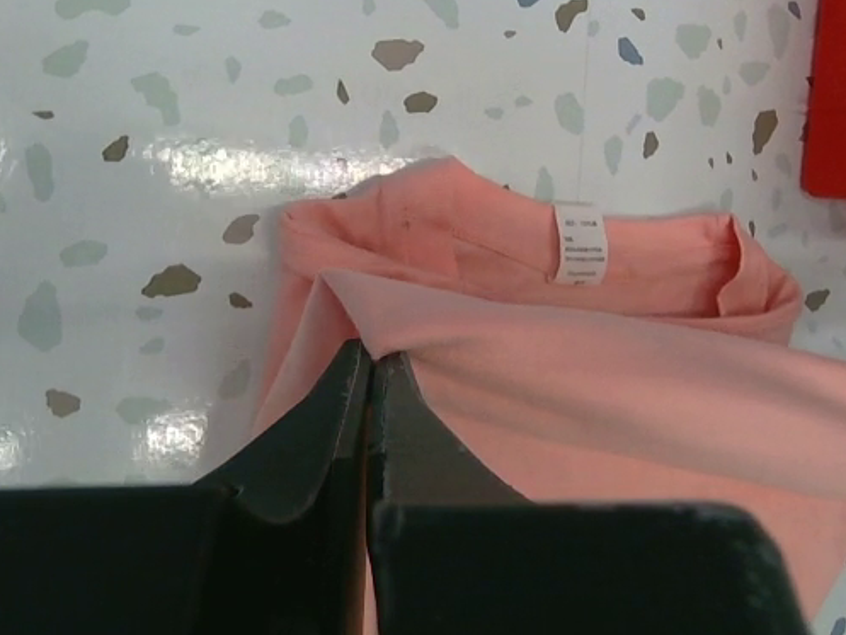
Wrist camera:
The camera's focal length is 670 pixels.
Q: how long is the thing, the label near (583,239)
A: Roughly 0.034 meters.
